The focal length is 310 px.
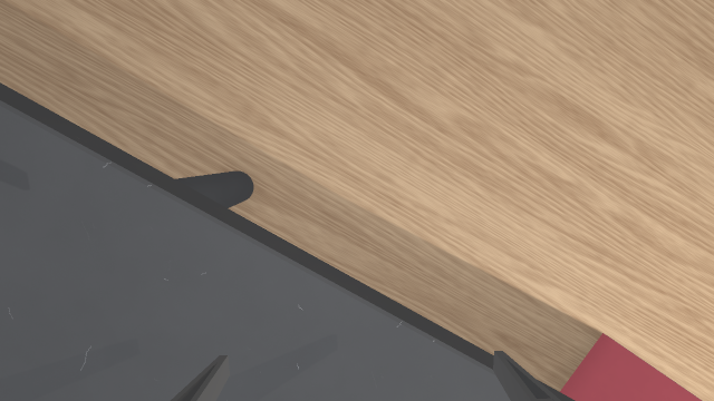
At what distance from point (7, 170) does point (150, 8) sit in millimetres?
869

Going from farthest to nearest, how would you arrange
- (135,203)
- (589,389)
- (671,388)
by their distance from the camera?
(589,389) → (671,388) → (135,203)

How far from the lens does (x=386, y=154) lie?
884 millimetres

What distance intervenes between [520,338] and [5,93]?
1193 millimetres

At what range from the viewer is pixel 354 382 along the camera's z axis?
7.91 inches

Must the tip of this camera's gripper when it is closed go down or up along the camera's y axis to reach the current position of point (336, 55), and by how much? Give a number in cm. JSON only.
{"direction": "up", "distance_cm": 46.3}

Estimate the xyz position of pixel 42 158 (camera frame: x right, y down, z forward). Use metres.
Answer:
(-0.177, -0.024, 0.174)

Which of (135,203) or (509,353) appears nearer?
(135,203)

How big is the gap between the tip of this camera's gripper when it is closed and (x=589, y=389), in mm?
1191

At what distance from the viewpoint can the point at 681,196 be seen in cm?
93.6

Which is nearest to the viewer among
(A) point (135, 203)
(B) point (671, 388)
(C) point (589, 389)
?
(A) point (135, 203)

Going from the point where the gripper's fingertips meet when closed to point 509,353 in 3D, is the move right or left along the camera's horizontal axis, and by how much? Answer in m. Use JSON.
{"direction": "right", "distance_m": 0.486}

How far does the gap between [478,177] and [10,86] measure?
129.9 centimetres

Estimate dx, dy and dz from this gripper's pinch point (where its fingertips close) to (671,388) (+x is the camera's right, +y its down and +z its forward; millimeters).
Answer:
(787, 405, 649)

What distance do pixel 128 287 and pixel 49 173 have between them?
0.078 m

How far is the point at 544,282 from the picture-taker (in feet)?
3.146

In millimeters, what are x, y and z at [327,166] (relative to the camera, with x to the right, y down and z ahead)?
(-84, -97, 883)

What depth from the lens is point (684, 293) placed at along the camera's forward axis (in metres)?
0.982

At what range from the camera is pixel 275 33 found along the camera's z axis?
0.827 m

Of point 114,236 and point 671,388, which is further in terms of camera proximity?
point 671,388

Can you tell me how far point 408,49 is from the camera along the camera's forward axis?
0.846 m

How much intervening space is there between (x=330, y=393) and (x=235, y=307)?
84 millimetres

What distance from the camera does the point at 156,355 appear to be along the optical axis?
193 mm

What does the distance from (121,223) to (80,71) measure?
946mm

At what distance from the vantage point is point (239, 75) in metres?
0.839

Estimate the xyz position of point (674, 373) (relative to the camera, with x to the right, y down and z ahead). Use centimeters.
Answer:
(105.1, 57.5, 102.3)
